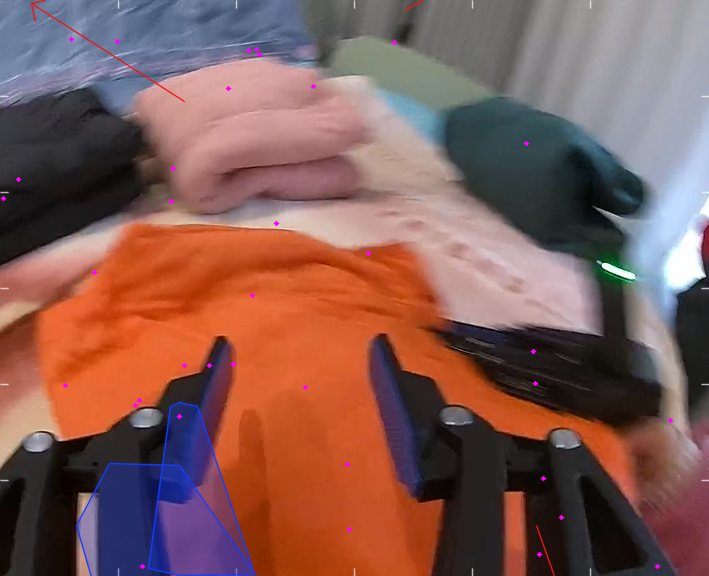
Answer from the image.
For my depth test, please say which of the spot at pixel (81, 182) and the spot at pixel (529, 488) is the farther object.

spot at pixel (81, 182)

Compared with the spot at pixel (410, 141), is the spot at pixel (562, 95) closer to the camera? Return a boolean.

False

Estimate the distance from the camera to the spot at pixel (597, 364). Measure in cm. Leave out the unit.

17.2

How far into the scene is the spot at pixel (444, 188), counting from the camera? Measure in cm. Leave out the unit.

55.1

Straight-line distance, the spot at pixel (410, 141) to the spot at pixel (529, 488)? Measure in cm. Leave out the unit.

71.7

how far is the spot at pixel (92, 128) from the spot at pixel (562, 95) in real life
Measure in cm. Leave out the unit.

111.4

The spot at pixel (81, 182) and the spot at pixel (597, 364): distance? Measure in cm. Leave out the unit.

39.2

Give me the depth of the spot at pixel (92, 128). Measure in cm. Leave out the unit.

25.7

